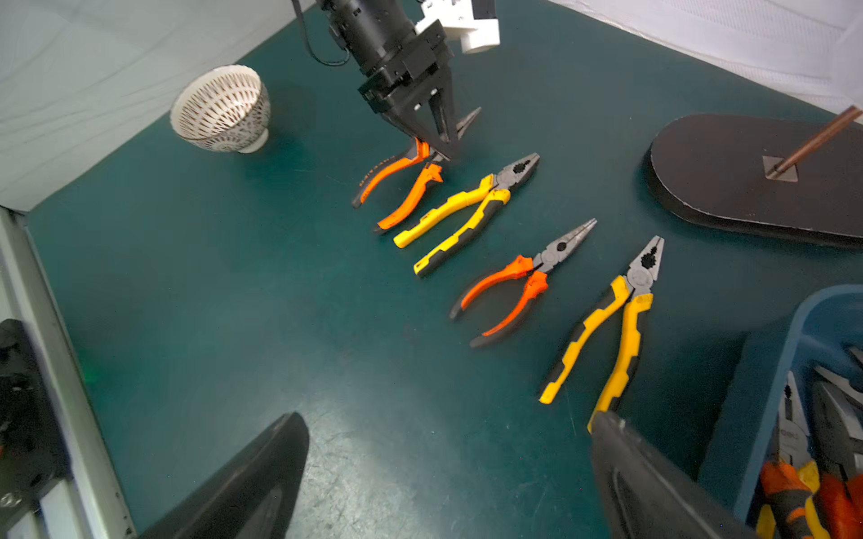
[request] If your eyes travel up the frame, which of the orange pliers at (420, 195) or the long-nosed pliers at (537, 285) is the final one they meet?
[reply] the orange pliers
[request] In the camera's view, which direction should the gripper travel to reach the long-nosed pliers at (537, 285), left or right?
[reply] right
